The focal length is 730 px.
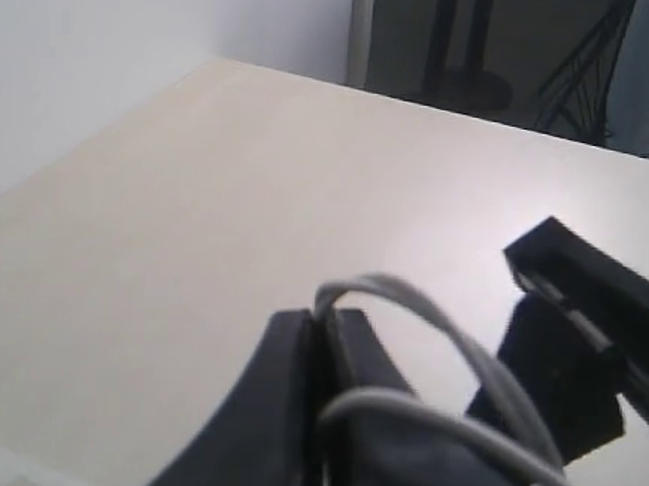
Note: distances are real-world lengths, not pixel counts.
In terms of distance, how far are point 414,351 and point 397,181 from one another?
0.240 meters

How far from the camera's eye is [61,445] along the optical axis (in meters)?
0.474

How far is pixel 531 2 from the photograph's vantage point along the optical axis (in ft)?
11.893

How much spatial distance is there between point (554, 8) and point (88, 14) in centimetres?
330.1

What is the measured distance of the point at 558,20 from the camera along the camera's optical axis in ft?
11.262

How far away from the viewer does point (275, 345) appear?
10.3 cm

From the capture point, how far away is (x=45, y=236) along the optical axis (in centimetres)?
63.9

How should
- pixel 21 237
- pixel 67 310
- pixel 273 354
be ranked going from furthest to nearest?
1. pixel 21 237
2. pixel 67 310
3. pixel 273 354

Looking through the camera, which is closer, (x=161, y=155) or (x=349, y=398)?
(x=349, y=398)

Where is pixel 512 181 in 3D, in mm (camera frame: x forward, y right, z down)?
(774, 197, -65)

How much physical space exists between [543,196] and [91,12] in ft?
1.616

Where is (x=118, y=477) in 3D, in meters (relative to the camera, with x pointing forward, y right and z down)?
(0.460, -0.124, 0.140)

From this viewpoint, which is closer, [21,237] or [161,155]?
[21,237]

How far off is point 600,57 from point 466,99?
456 mm

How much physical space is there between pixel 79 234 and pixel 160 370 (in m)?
0.181

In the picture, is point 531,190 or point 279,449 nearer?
point 279,449

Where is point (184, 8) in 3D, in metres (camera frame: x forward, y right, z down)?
(0.865, -0.170, -0.284)

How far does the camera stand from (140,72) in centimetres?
82.2

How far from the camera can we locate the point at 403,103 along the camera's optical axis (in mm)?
904

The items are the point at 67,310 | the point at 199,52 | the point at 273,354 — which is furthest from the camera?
the point at 199,52

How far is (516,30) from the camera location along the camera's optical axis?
329.7 cm

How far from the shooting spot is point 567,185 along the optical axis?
77.6 cm

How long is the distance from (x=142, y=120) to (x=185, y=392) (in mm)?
406
